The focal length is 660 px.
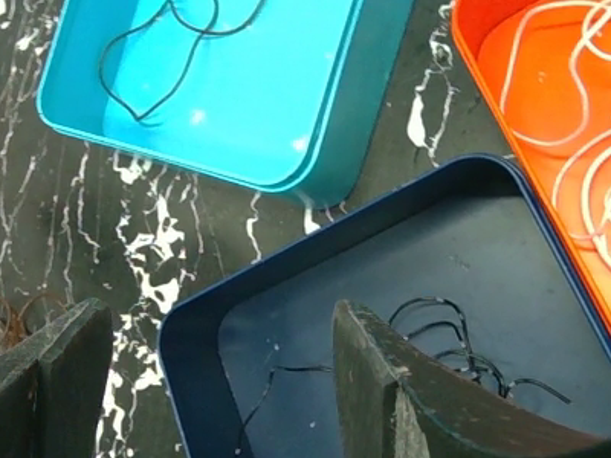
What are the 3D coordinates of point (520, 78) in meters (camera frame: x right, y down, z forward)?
(0.098, -0.069, 0.314)

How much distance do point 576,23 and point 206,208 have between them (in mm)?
211

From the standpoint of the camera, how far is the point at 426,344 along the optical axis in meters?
0.317

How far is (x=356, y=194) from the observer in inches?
13.69

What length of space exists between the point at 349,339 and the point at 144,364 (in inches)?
11.40

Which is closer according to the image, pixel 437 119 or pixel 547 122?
pixel 547 122

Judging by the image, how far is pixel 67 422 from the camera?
0.111 meters

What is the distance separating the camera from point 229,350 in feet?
1.185

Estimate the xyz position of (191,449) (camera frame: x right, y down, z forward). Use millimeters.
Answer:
(-53, 103, 305)

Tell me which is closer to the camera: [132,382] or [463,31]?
[463,31]

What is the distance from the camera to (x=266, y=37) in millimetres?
380

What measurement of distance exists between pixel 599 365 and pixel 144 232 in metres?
0.256

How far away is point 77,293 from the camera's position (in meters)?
0.418

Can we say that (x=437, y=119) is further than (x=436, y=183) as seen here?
Yes

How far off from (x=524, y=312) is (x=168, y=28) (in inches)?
10.57

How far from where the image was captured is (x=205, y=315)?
34.3 centimetres

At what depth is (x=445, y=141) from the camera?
330 millimetres

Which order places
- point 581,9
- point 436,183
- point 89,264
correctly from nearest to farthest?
point 436,183
point 581,9
point 89,264

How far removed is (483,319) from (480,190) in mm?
60

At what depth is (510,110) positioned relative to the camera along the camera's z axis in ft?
1.032

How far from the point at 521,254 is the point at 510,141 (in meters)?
0.064

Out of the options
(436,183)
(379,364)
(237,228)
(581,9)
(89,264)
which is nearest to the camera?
(379,364)

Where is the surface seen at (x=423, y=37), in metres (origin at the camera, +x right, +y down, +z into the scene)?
(0.059, -0.097, 0.342)
